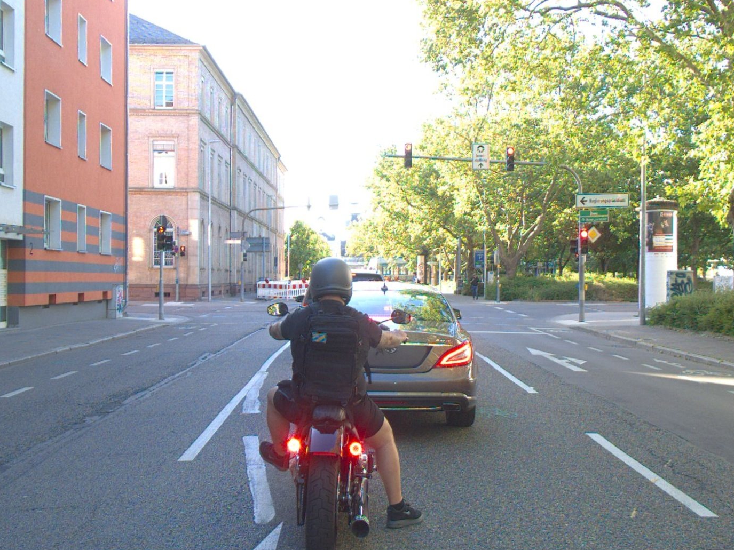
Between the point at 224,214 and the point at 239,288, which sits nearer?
the point at 224,214

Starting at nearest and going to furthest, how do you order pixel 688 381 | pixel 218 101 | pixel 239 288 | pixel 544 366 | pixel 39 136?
pixel 688 381 → pixel 544 366 → pixel 39 136 → pixel 218 101 → pixel 239 288

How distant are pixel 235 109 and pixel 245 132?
234 inches

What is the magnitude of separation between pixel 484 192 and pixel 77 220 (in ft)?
129

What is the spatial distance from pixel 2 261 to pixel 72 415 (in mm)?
13200

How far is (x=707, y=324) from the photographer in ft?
72.5

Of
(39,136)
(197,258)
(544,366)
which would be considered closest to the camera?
(544,366)

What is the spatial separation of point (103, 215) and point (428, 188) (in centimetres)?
4280

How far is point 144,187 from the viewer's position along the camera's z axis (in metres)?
48.2

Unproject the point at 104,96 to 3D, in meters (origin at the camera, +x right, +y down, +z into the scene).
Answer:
(-8.69, -5.63, 28.60)

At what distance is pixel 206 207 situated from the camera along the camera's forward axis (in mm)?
50934

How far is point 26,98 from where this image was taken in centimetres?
2194

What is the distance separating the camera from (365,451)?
4526mm

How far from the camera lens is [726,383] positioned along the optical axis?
13284 millimetres

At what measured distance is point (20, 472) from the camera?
695cm

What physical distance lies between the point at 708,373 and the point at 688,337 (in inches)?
280

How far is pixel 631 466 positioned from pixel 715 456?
3.20ft

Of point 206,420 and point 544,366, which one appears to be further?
point 544,366

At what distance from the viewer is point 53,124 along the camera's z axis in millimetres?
24496

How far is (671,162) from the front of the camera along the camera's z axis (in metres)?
52.6

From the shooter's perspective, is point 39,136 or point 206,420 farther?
point 39,136

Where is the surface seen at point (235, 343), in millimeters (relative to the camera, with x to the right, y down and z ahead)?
(-3050, 1520, 20012)

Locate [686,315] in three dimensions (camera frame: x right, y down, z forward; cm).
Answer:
(867, 105, 2331)
